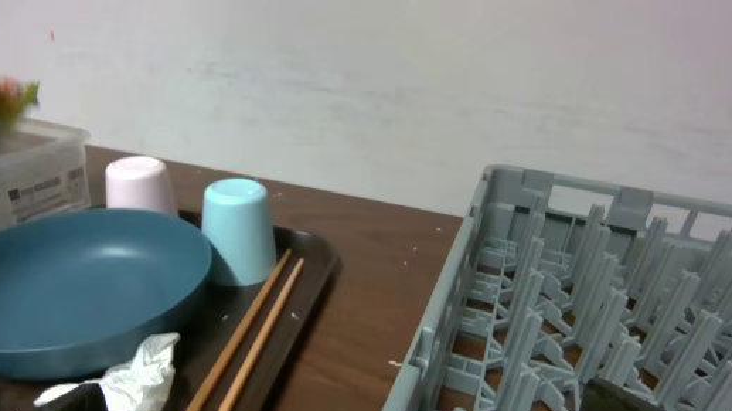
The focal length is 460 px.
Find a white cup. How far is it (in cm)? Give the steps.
Pixel: (138, 177)
Endpoints: (140, 208), (146, 158)
Size in the image = sqrt((146 - 140)**2 + (208 - 158)**2) = 50 px
Actual size ~ 5.2 cm
Depth = focal length * actual size / size in the image = 460 * 5.2 / 50 = 47.8 cm
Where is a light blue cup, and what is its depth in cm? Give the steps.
Pixel: (238, 228)
Endpoints: (230, 178), (245, 285)
Size in the image = sqrt((245 - 230)**2 + (285 - 178)**2) = 108 px
Actual size ~ 10.0 cm
Depth = focal length * actual size / size in the image = 460 * 10.0 / 108 = 42.6 cm
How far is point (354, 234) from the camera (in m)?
0.549
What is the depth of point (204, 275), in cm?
34.4
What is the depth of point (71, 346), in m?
0.277
